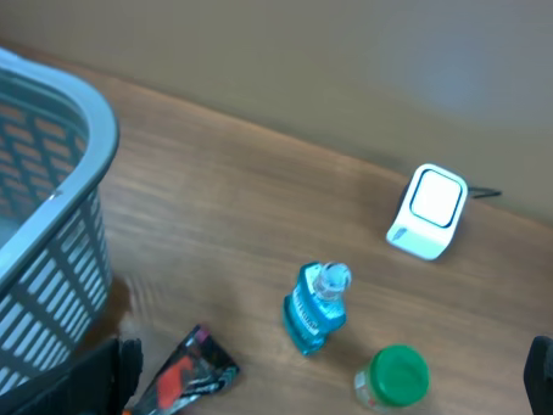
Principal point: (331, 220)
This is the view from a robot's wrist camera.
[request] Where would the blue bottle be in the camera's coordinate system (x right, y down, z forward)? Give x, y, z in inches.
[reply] (-0.7, 3.6, 16.4)
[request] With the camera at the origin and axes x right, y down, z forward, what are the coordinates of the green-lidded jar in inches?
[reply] (2.8, 7.1, 17.2)
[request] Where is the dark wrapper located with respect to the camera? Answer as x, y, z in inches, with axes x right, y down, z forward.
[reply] (-5.9, 6.9, 17.9)
